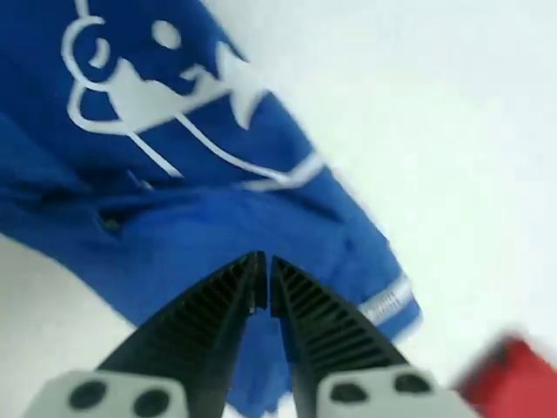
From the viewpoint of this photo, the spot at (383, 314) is 0.182m away.
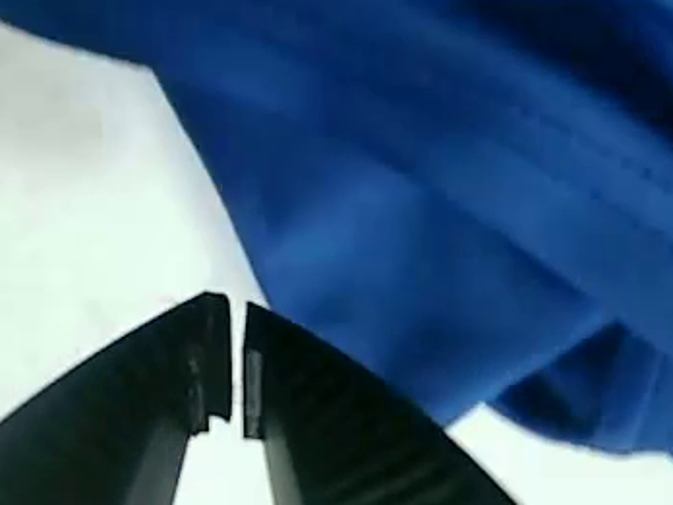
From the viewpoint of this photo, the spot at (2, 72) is 0.140m away.
